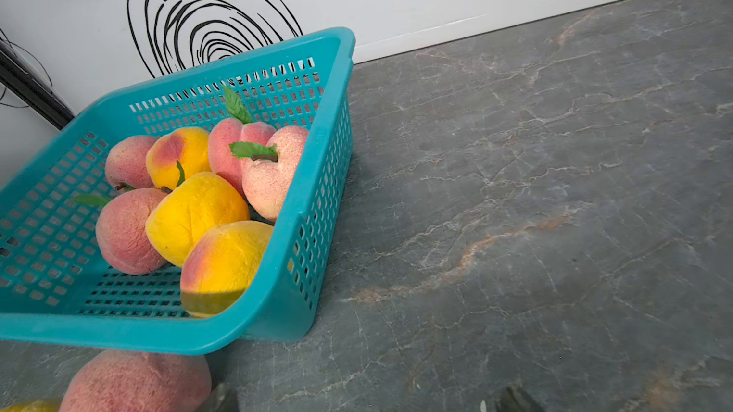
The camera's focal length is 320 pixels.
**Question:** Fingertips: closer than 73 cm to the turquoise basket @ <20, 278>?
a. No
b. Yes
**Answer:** b. Yes

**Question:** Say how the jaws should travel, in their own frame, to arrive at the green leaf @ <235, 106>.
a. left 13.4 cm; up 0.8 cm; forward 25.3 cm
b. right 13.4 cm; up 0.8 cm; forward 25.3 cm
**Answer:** a. left 13.4 cm; up 0.8 cm; forward 25.3 cm

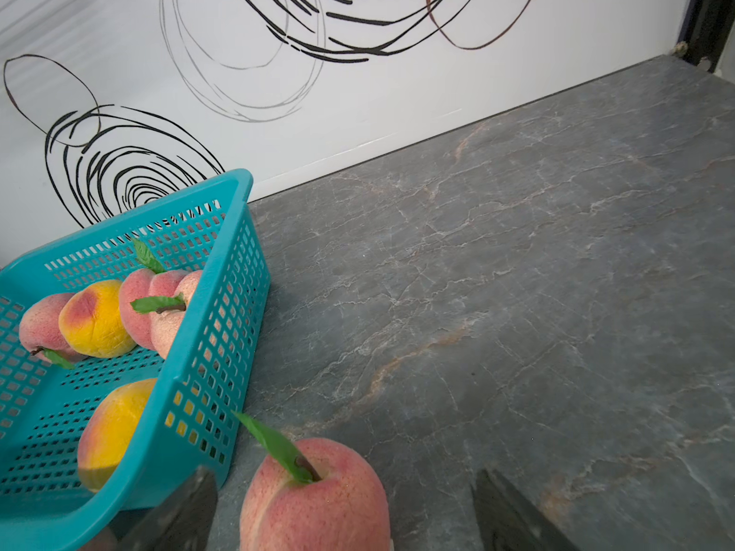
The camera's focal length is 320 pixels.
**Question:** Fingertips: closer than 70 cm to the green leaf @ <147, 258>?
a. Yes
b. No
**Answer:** a. Yes

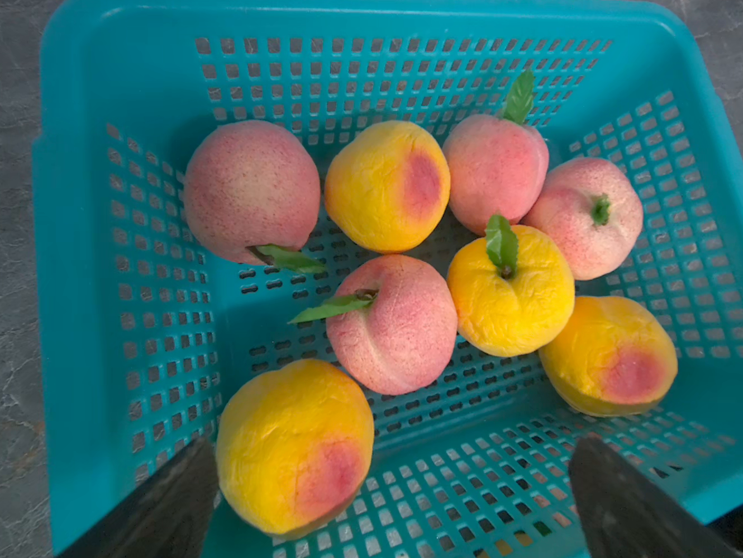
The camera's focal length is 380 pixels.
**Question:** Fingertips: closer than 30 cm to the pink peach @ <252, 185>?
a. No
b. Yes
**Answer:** b. Yes

